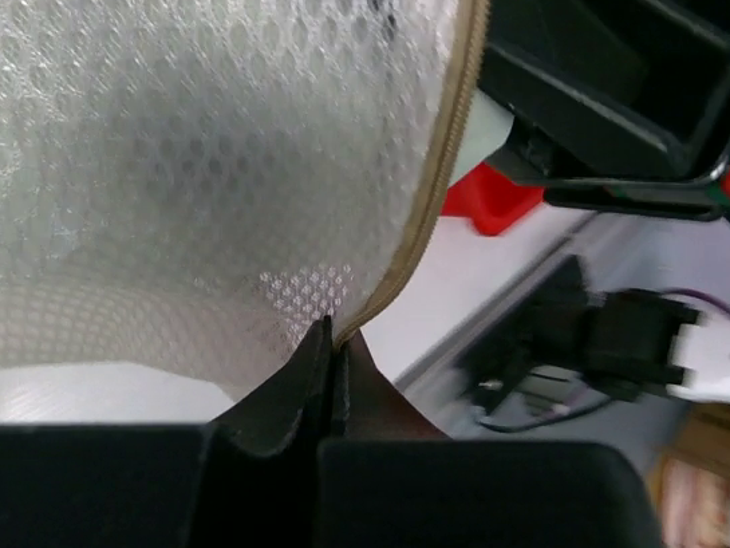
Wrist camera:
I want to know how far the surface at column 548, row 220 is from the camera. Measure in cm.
About 53.3 cm.
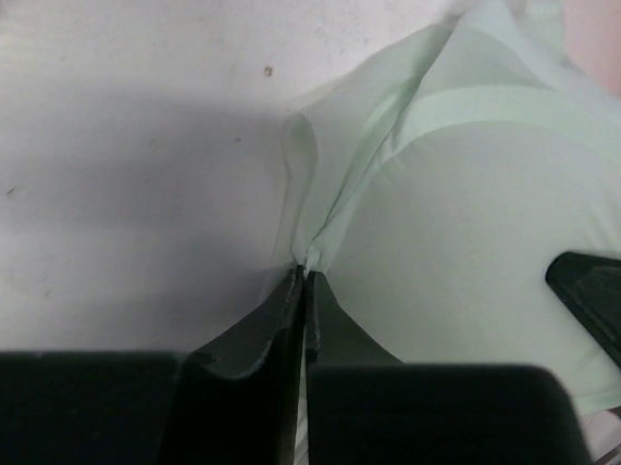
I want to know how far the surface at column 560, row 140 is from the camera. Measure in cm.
About 16.4 cm.
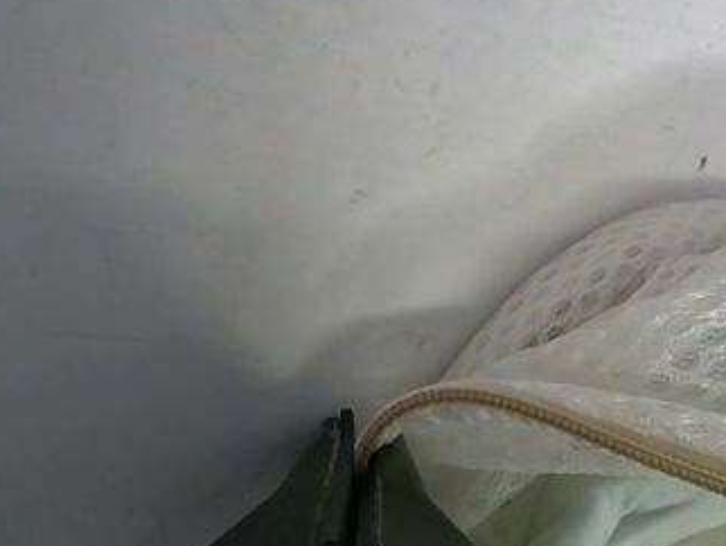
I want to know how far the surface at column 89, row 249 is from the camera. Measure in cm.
About 11.2 cm.
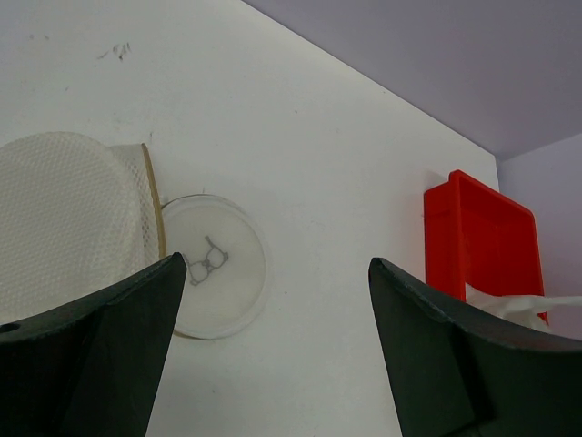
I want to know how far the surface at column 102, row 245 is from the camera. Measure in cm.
About 26.0 cm.
